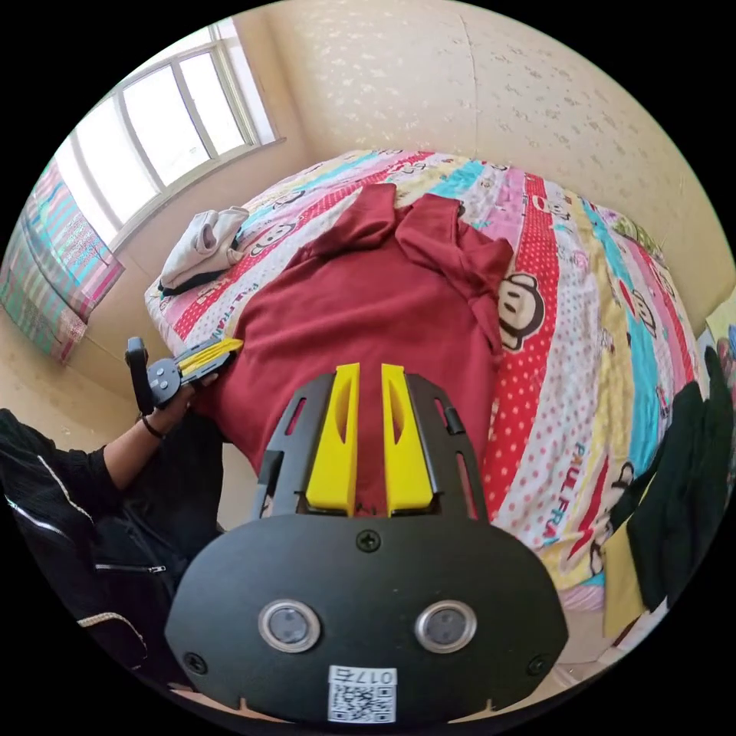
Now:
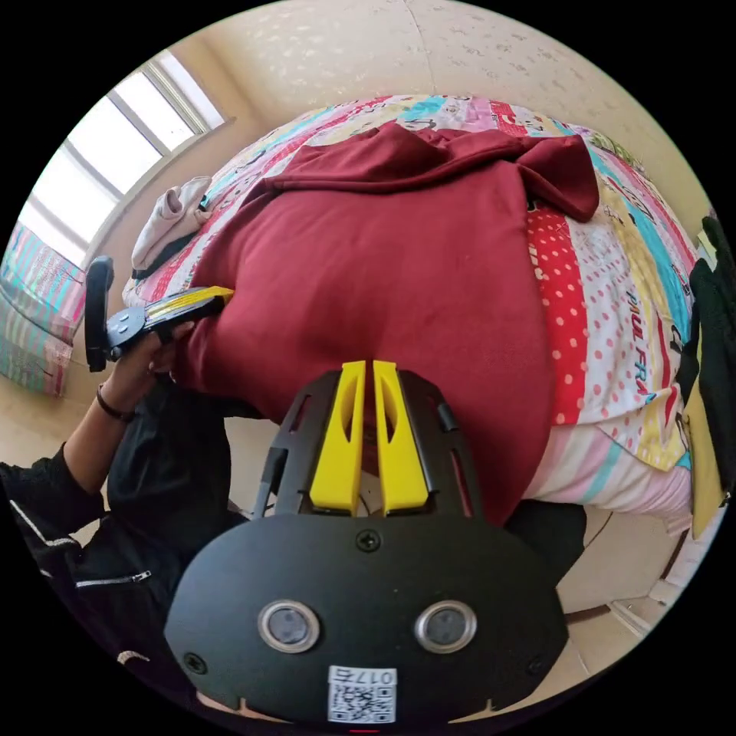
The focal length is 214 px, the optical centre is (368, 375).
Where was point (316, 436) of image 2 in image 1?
moved
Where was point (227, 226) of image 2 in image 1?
[254, 295]
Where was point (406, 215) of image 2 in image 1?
[402, 354]
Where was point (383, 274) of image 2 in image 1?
[368, 418]
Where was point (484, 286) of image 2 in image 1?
hidden
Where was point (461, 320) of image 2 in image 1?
hidden
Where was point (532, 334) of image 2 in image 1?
hidden
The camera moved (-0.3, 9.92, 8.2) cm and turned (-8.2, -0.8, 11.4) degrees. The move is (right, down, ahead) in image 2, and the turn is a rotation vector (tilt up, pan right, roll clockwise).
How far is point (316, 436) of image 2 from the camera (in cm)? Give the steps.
Same point in image 1: it moved, so can't triangulate
Depth by eye ≈ 7.8 cm
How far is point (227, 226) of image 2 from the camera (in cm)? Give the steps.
Same point in image 1: (254, 295)
Lens distortion: too large to triangulate
Depth by eye ≈ 26.6 cm
